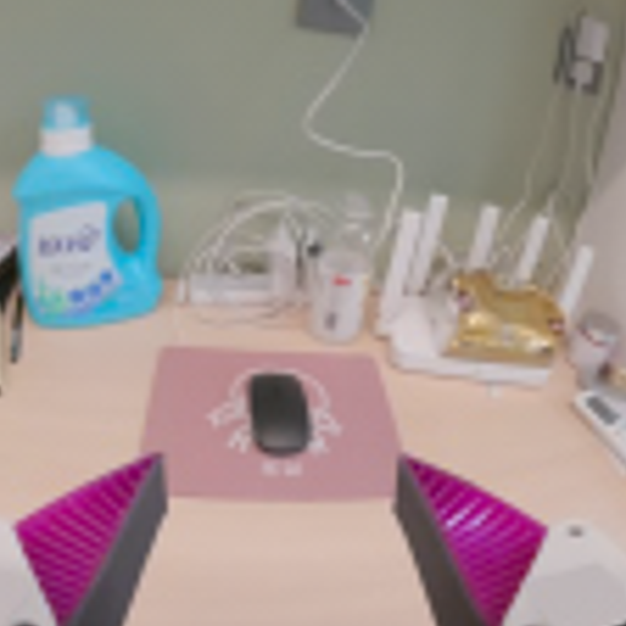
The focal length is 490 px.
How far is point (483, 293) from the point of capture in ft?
1.854

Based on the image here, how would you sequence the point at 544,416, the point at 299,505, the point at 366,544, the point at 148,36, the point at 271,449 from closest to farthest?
1. the point at 366,544
2. the point at 299,505
3. the point at 271,449
4. the point at 148,36
5. the point at 544,416

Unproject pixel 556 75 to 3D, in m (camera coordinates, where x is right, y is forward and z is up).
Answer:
(0.361, 0.586, 0.337)

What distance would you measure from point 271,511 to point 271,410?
4.35 inches

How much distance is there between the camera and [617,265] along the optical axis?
641 mm

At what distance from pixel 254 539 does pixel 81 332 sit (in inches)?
13.52

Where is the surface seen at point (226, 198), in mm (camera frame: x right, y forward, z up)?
(-115, 636, 153)

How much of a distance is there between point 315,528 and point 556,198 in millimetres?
610

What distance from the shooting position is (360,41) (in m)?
0.541

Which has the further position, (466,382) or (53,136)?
(466,382)

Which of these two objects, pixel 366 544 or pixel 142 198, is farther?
pixel 142 198

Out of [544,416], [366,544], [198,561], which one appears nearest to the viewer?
[198,561]

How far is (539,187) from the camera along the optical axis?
688 millimetres

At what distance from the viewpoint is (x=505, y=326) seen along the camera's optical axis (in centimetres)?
56.3

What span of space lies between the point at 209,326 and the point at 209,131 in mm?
250

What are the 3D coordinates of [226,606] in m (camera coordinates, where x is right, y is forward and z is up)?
(-0.063, 0.326, -0.229)

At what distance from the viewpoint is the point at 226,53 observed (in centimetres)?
52.7

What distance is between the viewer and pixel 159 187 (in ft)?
2.011

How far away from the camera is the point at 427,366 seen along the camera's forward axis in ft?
1.907

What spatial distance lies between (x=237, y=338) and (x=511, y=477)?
1.189ft

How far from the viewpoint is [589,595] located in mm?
73

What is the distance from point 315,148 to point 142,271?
10.79 inches

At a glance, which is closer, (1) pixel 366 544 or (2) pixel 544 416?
(1) pixel 366 544
